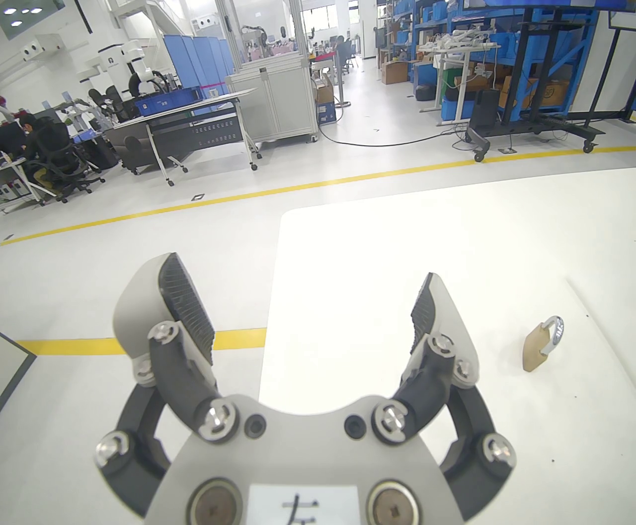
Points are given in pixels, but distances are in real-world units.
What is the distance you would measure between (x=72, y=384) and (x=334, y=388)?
1.469 m

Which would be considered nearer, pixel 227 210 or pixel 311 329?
pixel 311 329

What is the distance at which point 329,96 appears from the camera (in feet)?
11.081

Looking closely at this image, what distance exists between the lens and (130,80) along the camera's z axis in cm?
258.7

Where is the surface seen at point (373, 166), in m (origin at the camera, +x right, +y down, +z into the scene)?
(0.606, -0.907, 2.212)

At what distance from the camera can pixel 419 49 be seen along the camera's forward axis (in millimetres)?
2892

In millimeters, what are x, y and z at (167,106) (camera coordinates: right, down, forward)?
(-1336, -1482, 2154)

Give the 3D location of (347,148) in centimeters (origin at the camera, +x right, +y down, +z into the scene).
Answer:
(43.1, -127.4, 261.9)

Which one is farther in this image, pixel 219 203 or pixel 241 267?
pixel 219 203

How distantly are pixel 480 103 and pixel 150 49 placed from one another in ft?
17.979

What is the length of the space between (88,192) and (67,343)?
110.34 inches

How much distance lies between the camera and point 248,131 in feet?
9.651

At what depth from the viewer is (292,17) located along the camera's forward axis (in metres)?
2.309

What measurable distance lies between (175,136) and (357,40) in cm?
568.1

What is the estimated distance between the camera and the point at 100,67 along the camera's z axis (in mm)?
2673

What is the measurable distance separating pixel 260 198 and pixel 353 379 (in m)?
1.957

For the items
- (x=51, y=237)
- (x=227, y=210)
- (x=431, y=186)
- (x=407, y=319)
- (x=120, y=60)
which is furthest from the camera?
(x=120, y=60)

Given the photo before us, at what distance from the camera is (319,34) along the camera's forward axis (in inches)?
204.97

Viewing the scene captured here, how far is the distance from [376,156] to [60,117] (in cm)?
451.2

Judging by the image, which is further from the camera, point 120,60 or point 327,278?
point 120,60

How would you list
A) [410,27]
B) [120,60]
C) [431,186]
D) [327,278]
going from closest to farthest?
[327,278]
[431,186]
[120,60]
[410,27]

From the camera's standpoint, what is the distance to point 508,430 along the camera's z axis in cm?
20.9

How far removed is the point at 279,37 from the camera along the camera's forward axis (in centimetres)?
264.0
